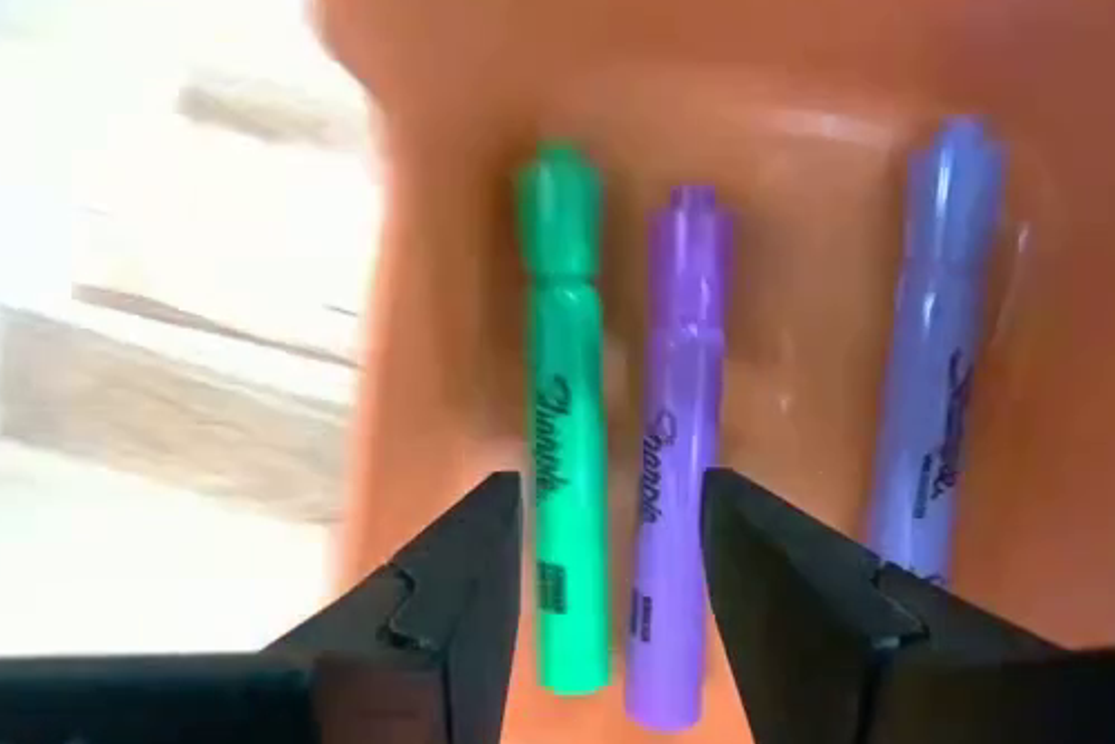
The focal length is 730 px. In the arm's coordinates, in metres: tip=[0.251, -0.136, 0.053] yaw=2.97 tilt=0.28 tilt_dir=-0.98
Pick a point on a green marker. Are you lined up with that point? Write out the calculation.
Green marker: at (564, 539)
Going straight down, the gripper lands at: (642, 430)
Gap right in the image ≈ -0.016 m
Gap up in the image ≈ -0.024 m
Image right, in the arm's axes = (cos(yaw), sin(yaw)) = (cos(2.97), sin(2.97)) = (-0.985, 0.171)
Image up, in the arm's axes = (-sin(yaw), cos(yaw)) = (-0.171, -0.985)
Move = gap right × image right + gap up × image up = -0.016 × (-0.985, 0.171) + (-0.024) × (-0.171, -0.985) = (0.020, 0.021) m
Target = tip + move = (0.251, -0.136) + (0.020, 0.021) = (0.271, -0.115) m
Length of the move = √(0.020² + 0.021²) = 0.029 m
Lined up (within 0.02 m)? 0.029 ≥ 0.02, so no
